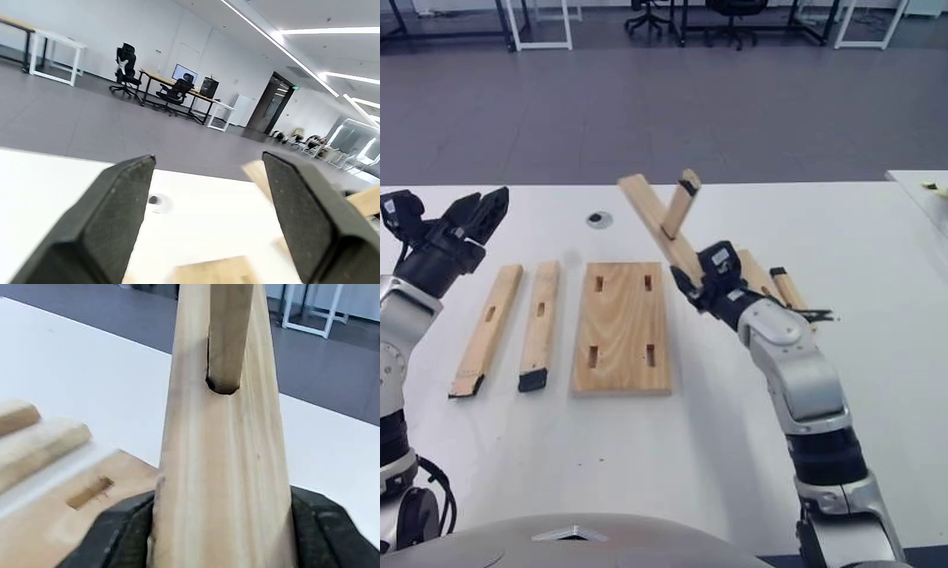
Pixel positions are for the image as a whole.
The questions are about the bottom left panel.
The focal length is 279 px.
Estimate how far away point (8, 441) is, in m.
0.270
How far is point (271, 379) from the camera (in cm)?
10.8
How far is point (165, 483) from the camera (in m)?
0.083
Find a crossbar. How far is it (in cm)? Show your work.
Position in the image: (231, 294)
Opposite edges: (210, 306), (251, 307)
Apparent span = sqrt((251 - 210)**2 + (307 - 306)**2) = 41 px
Actual span ~ 1.1 cm
Distance from the camera = focal length * actual span / apparent span = 279 * 1.1 / 41 = 7.5 cm
